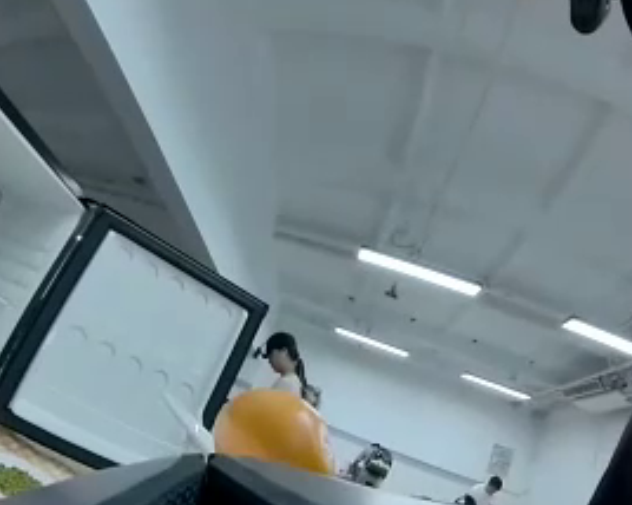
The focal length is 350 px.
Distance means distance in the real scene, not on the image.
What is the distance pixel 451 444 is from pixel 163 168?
20.154ft

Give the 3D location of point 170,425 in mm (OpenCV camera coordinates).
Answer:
(-265, 340, 601)

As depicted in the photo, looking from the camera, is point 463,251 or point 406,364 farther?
point 406,364

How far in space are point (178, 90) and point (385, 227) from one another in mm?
3018

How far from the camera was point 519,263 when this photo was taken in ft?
13.697

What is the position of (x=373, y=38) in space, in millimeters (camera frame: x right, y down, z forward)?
(522, -1660, 2699)

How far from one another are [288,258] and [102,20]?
4229 millimetres

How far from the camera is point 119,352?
1.885 feet

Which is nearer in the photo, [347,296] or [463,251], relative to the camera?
[463,251]

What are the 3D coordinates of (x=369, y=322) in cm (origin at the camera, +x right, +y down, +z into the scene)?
(91.1, 115.5, 612.3)

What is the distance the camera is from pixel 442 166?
3517 millimetres

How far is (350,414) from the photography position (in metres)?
5.766

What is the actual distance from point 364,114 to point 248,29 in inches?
50.28

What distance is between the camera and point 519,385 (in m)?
5.884

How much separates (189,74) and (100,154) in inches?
73.27

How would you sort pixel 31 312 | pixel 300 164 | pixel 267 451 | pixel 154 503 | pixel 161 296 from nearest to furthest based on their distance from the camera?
1. pixel 154 503
2. pixel 267 451
3. pixel 31 312
4. pixel 161 296
5. pixel 300 164

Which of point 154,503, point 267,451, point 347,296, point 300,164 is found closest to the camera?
point 154,503

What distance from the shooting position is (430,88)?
2929mm

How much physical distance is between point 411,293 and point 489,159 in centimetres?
240.7

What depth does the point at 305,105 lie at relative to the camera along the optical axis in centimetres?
334.3

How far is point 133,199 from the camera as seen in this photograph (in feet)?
12.422

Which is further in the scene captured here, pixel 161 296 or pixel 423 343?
pixel 423 343

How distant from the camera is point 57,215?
584mm
